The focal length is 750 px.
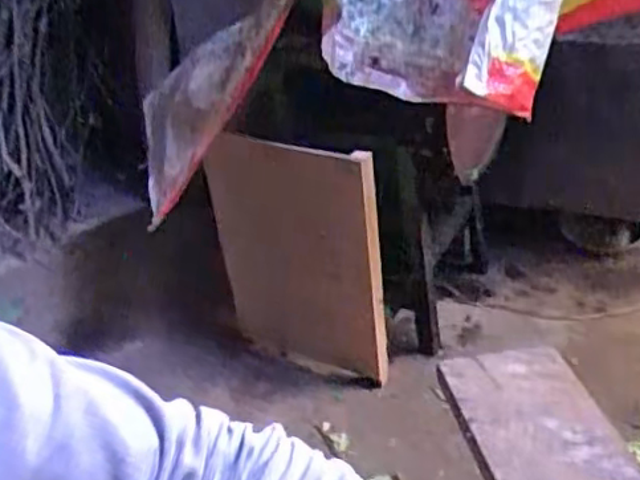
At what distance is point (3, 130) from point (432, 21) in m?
1.292

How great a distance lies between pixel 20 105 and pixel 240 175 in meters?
0.966

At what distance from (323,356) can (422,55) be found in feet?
2.064

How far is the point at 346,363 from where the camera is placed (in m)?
1.507

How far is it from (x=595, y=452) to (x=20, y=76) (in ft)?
5.926

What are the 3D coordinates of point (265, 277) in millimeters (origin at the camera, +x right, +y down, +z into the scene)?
(-111, 77, 1518)

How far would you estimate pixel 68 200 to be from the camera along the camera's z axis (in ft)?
6.929

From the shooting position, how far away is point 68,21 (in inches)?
75.69

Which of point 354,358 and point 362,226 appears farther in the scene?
point 354,358

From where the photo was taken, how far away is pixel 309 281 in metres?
1.474

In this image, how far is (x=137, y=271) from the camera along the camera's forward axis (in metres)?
2.164

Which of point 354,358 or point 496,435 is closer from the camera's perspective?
point 496,435

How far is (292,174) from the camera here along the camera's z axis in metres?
1.349

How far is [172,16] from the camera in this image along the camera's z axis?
1.758 metres

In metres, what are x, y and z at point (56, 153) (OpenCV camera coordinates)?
(-0.739, -0.243, 2.082)

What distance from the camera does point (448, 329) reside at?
1.716m

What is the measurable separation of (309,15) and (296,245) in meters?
0.436

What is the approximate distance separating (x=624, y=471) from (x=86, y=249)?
177.0cm

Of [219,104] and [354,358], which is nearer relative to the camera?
[219,104]

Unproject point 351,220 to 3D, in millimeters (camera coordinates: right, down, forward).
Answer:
(57, -34, 1346)

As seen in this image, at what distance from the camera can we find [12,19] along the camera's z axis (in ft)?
6.336

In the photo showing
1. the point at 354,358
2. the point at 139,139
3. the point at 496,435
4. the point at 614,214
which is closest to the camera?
the point at 496,435

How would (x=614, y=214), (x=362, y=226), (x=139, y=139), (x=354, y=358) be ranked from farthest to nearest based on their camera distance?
(x=139, y=139), (x=614, y=214), (x=354, y=358), (x=362, y=226)
